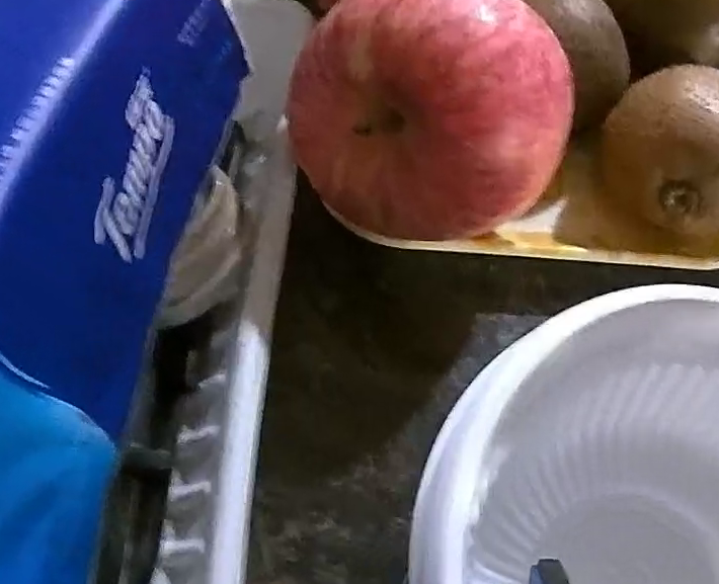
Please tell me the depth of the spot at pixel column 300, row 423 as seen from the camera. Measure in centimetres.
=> 21.7 centimetres
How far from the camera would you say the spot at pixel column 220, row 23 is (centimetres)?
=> 20.1 centimetres
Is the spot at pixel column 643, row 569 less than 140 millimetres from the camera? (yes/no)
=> no
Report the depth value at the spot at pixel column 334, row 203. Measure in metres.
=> 0.218 metres
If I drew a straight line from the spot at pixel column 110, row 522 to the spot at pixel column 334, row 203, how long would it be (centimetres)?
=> 10.8 centimetres
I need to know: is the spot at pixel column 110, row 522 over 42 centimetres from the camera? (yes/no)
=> no
